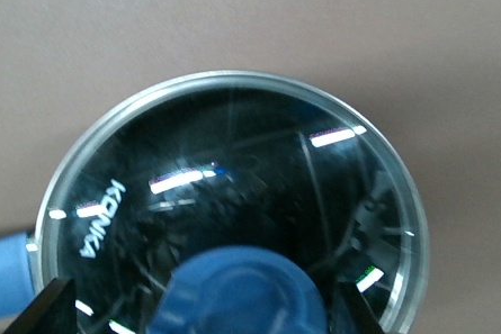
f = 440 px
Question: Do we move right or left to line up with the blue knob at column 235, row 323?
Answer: right

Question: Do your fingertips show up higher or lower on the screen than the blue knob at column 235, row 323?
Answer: higher

